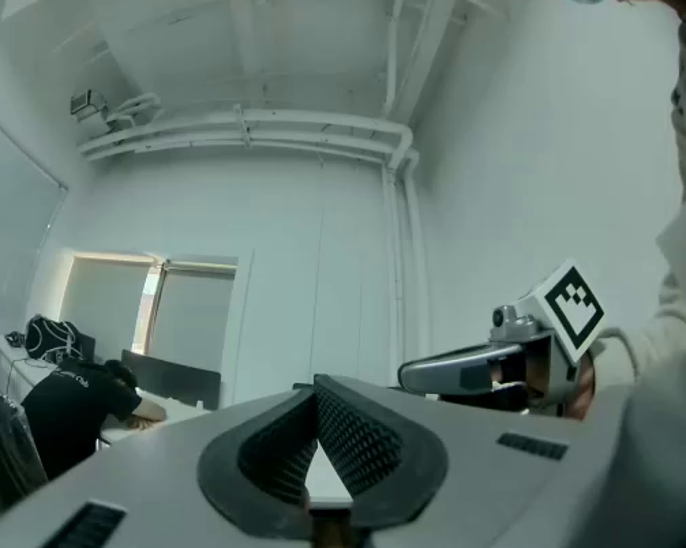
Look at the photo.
Tell me whether the spot at (327, 346) is closer to the camera than the spot at (334, 107). -> yes
Tell me whether the spot at (449, 177) is closer to the camera than the spot at (147, 416). -> no
Estimate how far from the lens the spot at (465, 115) is. Use feet. -> 4.0
